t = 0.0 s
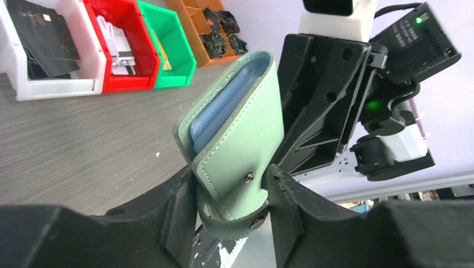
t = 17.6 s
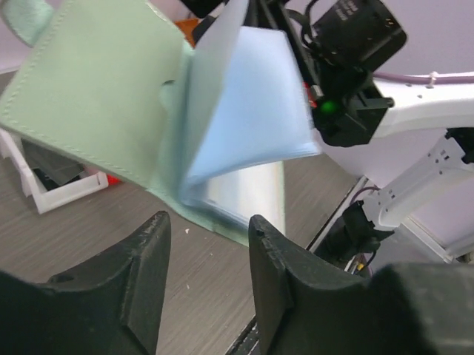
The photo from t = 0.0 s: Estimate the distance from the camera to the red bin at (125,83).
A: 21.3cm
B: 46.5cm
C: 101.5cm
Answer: B: 46.5cm
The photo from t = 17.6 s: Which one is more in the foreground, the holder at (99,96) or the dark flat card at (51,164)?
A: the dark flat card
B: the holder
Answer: B: the holder
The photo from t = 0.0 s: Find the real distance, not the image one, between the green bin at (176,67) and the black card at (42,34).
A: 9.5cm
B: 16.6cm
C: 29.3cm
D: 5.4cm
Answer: C: 29.3cm
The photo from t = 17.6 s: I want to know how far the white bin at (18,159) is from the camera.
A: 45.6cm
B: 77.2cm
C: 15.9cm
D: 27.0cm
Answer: A: 45.6cm
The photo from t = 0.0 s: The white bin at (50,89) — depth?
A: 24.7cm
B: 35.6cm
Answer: B: 35.6cm
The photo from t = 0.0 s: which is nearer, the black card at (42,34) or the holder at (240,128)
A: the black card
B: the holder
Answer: B: the holder
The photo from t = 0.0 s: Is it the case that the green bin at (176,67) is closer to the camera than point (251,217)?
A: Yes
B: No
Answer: B: No
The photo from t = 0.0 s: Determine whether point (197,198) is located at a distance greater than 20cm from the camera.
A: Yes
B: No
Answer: B: No
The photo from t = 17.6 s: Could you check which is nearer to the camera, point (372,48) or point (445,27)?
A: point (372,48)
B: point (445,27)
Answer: A: point (372,48)
